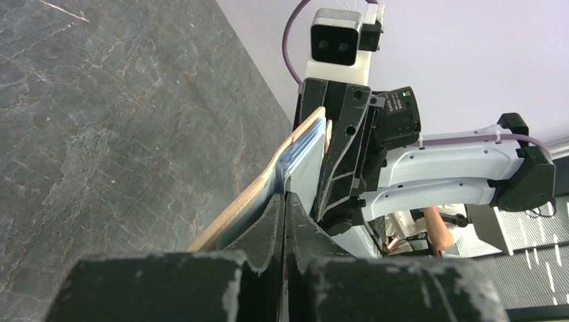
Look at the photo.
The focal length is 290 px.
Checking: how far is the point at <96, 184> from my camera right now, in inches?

10.6 in.

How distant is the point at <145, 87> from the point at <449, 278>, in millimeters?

397 mm.

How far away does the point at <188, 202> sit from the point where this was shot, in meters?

0.359 m.

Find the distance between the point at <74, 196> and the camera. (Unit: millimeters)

250 mm.

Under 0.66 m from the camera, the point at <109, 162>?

Yes.

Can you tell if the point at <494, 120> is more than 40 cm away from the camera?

Yes.

